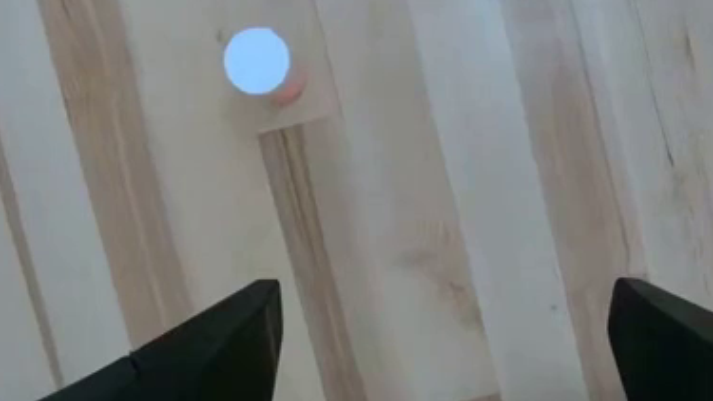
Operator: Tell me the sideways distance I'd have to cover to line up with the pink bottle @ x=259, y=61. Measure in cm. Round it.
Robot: 6 cm to the left.
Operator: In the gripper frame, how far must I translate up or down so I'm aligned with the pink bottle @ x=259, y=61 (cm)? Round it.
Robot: 2 cm up.
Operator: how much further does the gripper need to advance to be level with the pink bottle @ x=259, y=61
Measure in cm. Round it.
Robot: Approx. 15 cm.
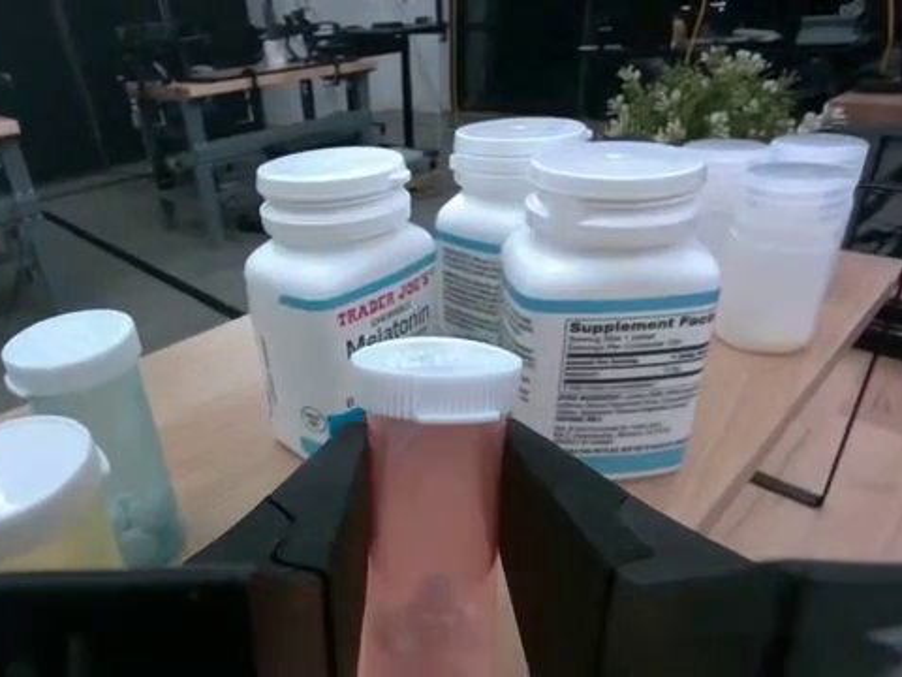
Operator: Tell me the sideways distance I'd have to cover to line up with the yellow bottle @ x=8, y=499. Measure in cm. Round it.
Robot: 6 cm to the left.
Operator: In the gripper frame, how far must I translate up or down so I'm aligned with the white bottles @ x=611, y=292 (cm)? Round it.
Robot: 2 cm up.
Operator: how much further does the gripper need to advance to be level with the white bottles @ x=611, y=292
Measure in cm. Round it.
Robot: Approx. 3 cm.
